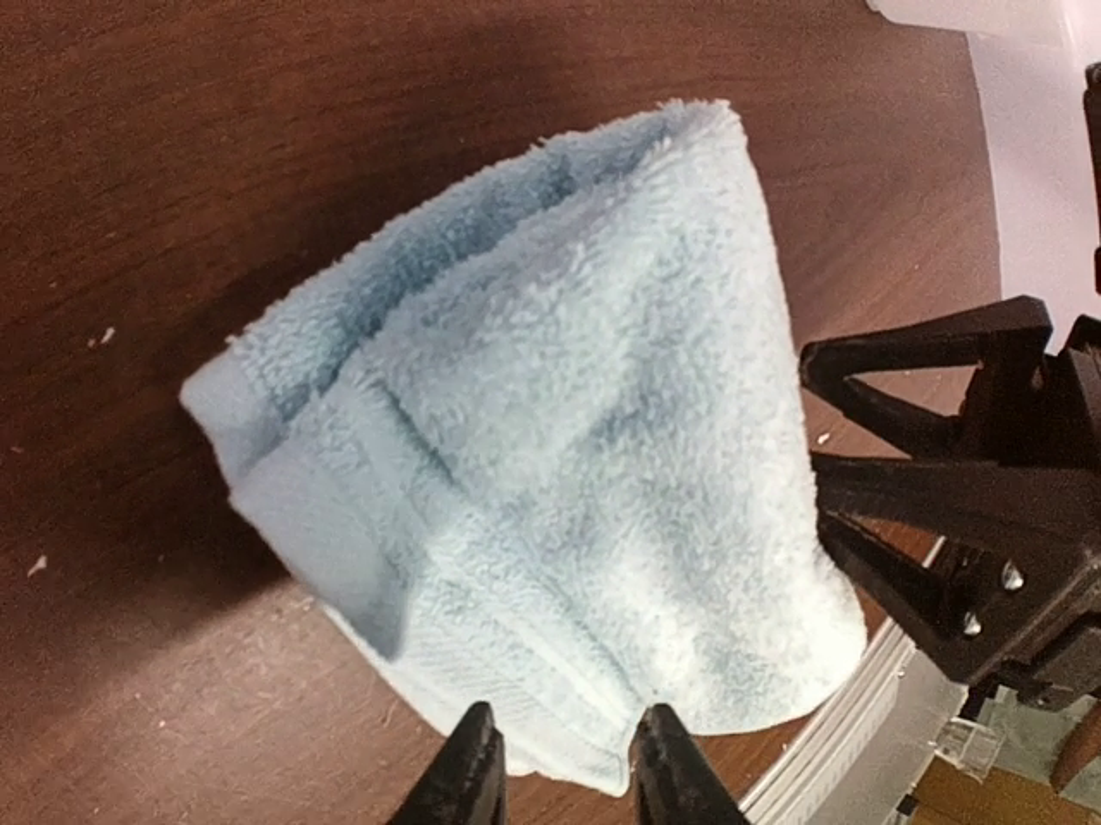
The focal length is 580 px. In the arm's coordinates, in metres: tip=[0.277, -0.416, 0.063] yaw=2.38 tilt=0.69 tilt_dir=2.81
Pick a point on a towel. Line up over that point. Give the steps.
Towel: at (513, 433)
Going straight down, the gripper lands at: (474, 648)
Offset right in the image ≈ 0.000 m
Offset up in the image ≈ 0.051 m
Image right, in the arm's axes = (cos(yaw), sin(yaw)) = (cos(2.38), sin(2.38)) = (-0.724, 0.690)
Image up, in the arm's axes = (-sin(yaw), cos(yaw)) = (-0.690, -0.724)
Move = offset right · image right + offset up · image up = 0.000 · (-0.724, 0.690) + 0.051 · (-0.690, -0.724) = (-0.035, -0.037) m
New position = tip + move = (0.277, -0.416) + (-0.035, -0.037) = (0.242, -0.453) m
Length of the move = √((-0.035)² + (-0.037)²) = 0.051 m
Lined up to begin with (within 0.02 m)? 0.051 ≥ 0.02, so no
